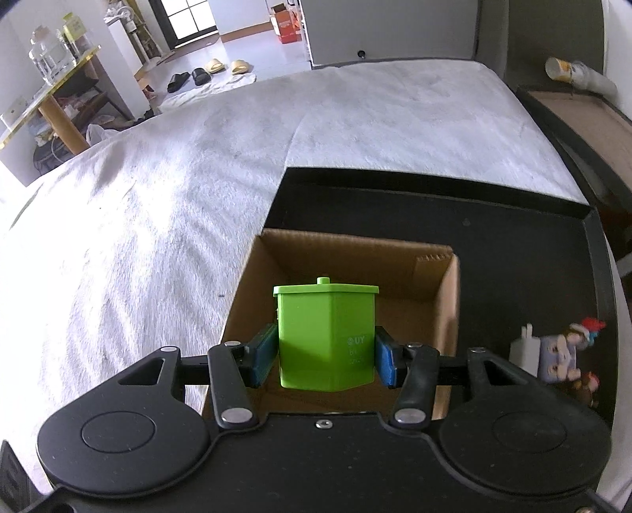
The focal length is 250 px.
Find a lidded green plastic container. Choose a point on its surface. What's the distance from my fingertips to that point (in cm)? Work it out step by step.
Where the fingertips would meet: at (314, 332), depth ≈ 12.9 cm
Lidded green plastic container: at (326, 332), depth ≈ 11.0 cm
Ahead = object depth - fingertip depth = 11.0 - 12.9 = -1.9 cm
Right of the fingertips ≈ 0.5 cm
Down from the fingertips ≈ -0.6 cm
Straight-line distance = √(ahead² + right² + down²) = √((-1.9)² + 0.5² + (-0.6)²) = 2.1 cm
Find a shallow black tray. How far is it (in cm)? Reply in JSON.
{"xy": [514, 257], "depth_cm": 21.0}
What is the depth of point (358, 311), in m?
0.116
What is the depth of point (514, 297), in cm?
19.4
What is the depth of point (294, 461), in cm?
4.0
